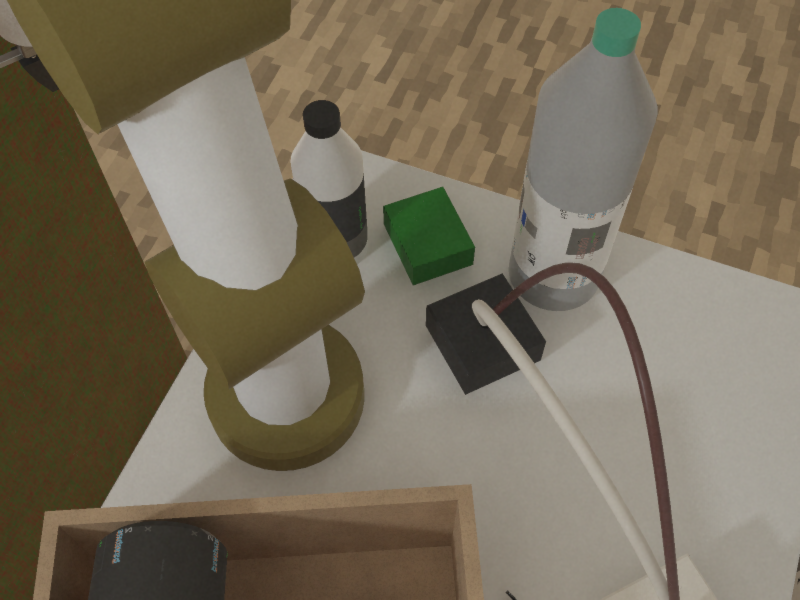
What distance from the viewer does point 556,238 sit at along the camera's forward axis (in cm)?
76.3

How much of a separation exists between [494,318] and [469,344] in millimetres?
143

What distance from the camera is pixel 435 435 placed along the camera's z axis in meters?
0.80

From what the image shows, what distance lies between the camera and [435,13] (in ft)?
7.24

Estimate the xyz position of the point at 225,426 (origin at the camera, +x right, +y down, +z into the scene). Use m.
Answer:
(-0.145, 0.105, 0.767)

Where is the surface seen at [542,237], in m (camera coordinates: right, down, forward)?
(0.120, -0.053, 0.773)

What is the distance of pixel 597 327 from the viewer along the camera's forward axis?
2.795 ft

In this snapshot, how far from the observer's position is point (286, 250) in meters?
0.59

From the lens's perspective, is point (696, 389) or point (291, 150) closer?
point (696, 389)

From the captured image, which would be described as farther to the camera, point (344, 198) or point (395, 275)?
point (395, 275)

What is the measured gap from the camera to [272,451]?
0.76 metres

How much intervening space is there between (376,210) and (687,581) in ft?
1.47

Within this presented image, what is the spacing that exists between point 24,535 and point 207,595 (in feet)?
2.95

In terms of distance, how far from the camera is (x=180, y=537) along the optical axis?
604 mm

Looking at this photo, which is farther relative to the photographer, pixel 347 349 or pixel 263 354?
pixel 347 349

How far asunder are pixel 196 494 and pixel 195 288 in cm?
25.7

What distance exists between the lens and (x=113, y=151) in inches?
78.66
